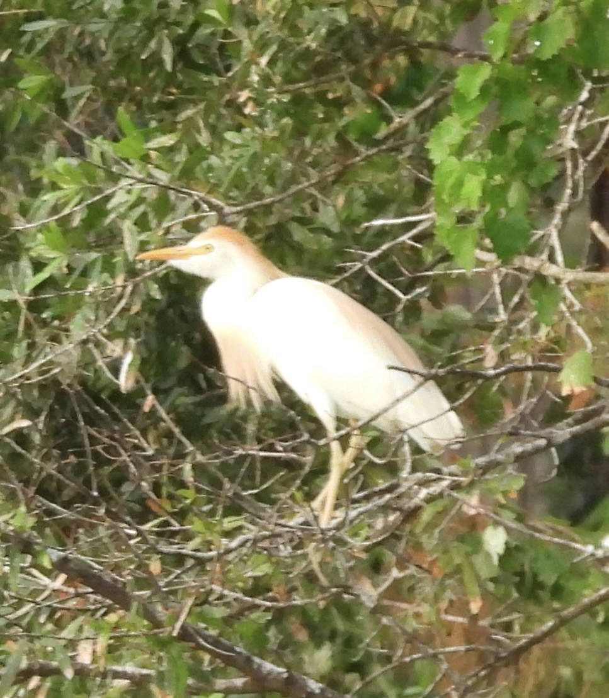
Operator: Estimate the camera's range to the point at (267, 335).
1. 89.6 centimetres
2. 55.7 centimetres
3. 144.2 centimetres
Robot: 3
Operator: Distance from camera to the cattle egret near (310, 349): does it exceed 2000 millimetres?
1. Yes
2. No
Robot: 2
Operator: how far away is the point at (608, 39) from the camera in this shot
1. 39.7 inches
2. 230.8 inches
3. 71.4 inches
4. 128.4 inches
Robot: 1
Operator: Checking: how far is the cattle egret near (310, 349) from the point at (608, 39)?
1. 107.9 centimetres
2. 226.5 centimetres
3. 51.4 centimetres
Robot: 3
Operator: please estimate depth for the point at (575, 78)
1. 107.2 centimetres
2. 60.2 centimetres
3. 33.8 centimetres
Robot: 1
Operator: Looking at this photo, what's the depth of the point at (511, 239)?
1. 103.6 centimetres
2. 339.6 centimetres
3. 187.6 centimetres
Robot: 1
